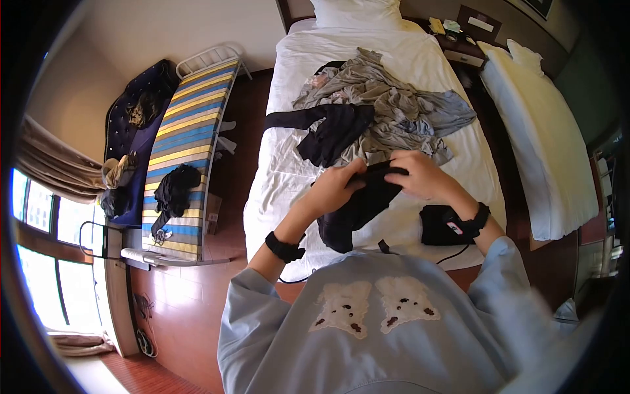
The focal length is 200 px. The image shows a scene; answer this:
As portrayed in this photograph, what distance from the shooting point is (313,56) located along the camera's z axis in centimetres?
106.0

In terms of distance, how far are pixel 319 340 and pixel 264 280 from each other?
140 mm

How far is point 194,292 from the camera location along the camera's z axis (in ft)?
4.51

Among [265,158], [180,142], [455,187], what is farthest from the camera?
[180,142]

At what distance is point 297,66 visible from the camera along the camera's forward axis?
3.461ft

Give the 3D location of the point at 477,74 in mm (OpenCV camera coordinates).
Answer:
(1579, -1202, 1292)

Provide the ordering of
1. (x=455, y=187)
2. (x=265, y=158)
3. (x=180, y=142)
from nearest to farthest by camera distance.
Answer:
(x=455, y=187) < (x=265, y=158) < (x=180, y=142)

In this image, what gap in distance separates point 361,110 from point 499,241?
727 millimetres

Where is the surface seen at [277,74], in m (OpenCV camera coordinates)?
(-0.278, -0.759, 1.100)

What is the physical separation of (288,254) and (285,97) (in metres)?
0.93

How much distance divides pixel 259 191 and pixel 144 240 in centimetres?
128.4

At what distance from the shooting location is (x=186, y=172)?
3.683ft

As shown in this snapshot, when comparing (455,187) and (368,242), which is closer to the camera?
(455,187)

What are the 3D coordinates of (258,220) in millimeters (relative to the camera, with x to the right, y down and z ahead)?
(-262, 111, 805)

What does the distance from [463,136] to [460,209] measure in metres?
0.80

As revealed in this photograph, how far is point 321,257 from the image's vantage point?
2.398ft

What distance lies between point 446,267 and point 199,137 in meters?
1.66

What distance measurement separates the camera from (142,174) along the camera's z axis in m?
1.21

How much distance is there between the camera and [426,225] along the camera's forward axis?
72.1 centimetres

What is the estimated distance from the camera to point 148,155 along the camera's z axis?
4.272 ft

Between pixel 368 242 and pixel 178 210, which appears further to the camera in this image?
pixel 178 210

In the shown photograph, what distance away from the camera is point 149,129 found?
4.364 ft

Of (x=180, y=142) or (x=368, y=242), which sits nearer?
(x=368, y=242)
